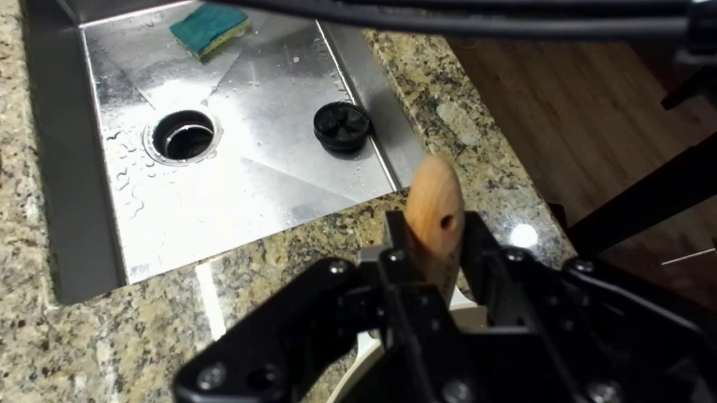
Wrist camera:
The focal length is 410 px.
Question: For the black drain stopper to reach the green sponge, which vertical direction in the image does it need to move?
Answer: up

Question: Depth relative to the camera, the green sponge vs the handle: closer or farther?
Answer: farther

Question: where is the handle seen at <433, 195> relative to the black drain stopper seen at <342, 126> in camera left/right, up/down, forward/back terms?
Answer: right 0.05 m; down 0.11 m; back 0.47 m

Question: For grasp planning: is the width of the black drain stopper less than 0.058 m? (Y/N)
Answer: N

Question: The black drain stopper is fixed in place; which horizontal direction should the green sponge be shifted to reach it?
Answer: right

